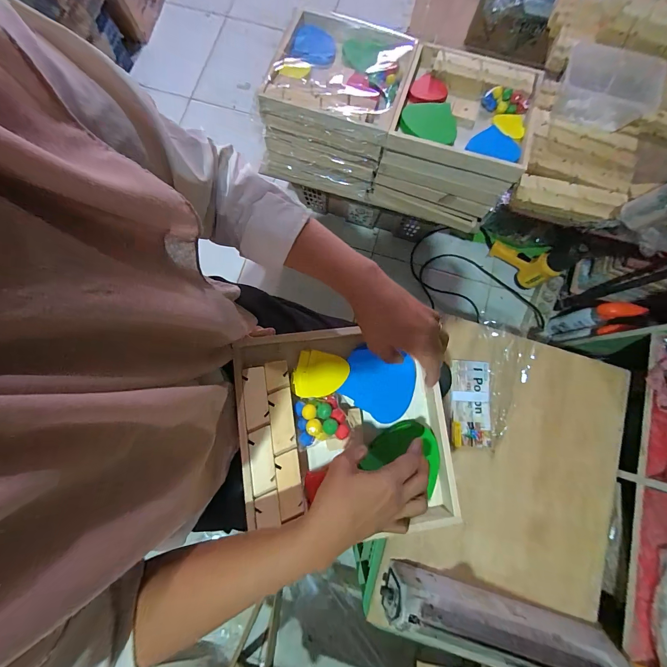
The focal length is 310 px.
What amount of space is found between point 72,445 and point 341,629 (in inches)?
37.62

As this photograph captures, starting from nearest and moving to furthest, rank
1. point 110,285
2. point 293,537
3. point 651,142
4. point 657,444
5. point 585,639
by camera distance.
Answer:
point 110,285, point 293,537, point 585,639, point 657,444, point 651,142

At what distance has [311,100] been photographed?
605 mm

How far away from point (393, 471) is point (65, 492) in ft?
0.857

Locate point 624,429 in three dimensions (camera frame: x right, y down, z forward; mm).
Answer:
(589, 195, 635)

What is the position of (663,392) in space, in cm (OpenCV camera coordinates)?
(62.0, 11.0, 59.0)

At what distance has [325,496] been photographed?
0.993 ft

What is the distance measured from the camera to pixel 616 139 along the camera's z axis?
24.95 inches

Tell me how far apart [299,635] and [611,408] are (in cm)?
94.9

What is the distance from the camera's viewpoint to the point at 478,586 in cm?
58.4

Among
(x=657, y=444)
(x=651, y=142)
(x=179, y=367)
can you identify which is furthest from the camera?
(x=651, y=142)

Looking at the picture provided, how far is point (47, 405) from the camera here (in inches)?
5.71

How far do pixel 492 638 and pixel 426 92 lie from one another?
1.007 metres

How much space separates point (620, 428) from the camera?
2.089 feet

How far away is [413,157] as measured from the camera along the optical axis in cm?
63.0

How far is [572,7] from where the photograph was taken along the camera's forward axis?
68.9 centimetres

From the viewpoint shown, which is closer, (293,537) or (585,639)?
(293,537)

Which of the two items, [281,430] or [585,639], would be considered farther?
[585,639]

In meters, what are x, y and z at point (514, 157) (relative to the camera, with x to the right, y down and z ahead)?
(0.352, -0.345, 0.601)

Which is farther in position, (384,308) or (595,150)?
(595,150)

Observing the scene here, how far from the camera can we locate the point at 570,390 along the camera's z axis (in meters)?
0.651

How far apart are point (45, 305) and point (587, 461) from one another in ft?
2.797

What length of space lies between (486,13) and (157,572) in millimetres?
1732
